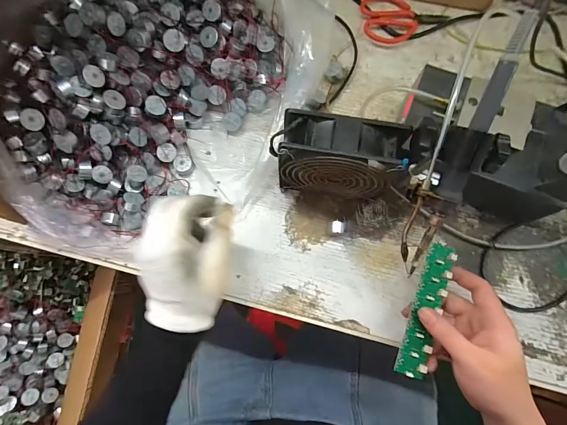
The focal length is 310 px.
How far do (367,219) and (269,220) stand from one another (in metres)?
0.123

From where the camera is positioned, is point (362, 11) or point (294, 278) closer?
point (294, 278)

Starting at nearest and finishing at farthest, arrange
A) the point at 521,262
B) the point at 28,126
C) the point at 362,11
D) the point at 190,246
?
the point at 190,246, the point at 28,126, the point at 521,262, the point at 362,11

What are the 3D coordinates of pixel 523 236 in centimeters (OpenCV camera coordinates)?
(29.1, 3.0, 38.9)

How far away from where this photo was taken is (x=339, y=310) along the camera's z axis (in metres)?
0.363

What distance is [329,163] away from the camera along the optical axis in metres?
0.308

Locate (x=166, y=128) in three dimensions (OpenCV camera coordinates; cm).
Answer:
(-14.4, -10.3, 37.9)

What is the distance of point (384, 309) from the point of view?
36.3cm

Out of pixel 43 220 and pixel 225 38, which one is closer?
pixel 43 220

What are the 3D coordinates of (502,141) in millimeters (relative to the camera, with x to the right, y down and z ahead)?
(178, -57, 262)

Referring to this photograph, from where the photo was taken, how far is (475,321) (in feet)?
1.022

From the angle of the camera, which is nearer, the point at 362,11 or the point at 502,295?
the point at 502,295

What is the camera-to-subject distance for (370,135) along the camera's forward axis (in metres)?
0.297

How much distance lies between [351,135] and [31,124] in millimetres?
347

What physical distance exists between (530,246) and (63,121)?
0.562 meters

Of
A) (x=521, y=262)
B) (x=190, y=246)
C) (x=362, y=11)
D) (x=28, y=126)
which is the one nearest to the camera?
(x=190, y=246)

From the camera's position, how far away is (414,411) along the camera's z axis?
44.4 cm

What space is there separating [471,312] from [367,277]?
0.354 ft

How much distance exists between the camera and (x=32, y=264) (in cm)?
47.9

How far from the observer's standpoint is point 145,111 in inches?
14.76

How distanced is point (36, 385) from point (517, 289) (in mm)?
729

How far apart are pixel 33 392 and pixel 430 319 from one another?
2.007 feet

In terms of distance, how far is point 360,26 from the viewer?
453mm
